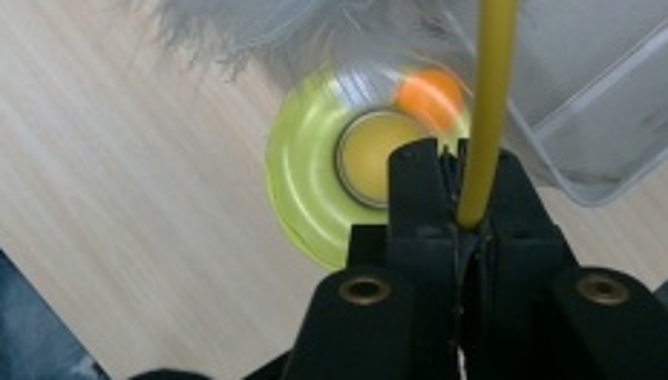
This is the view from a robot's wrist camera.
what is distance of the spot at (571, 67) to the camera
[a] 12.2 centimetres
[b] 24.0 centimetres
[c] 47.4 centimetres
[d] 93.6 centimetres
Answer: [c]
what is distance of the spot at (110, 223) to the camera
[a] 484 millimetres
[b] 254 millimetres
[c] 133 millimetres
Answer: [a]
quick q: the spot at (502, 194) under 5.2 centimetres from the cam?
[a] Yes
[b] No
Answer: [b]
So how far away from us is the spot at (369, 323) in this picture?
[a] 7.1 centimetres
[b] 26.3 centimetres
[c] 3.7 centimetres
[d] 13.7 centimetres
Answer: [a]
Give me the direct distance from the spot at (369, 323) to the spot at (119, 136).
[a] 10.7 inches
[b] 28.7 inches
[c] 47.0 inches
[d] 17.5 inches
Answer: [d]
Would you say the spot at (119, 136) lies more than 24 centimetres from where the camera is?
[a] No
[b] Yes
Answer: [b]
